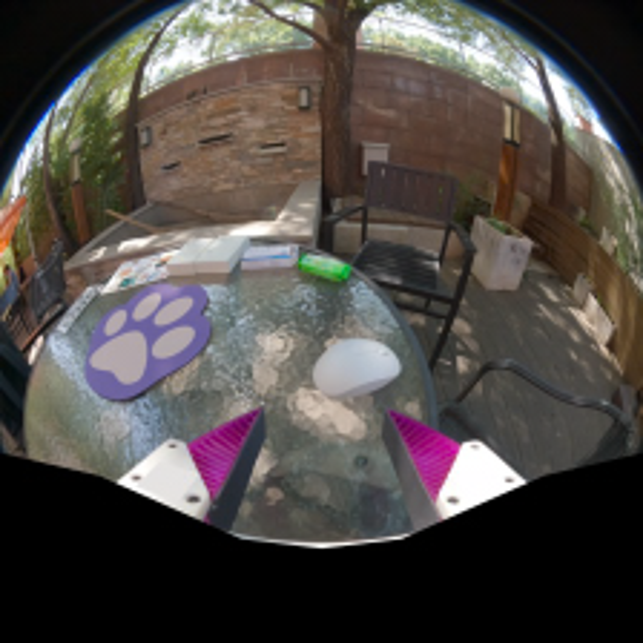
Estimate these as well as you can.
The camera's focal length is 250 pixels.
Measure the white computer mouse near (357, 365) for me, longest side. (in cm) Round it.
9 centimeters
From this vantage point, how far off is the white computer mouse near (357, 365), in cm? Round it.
24 centimeters
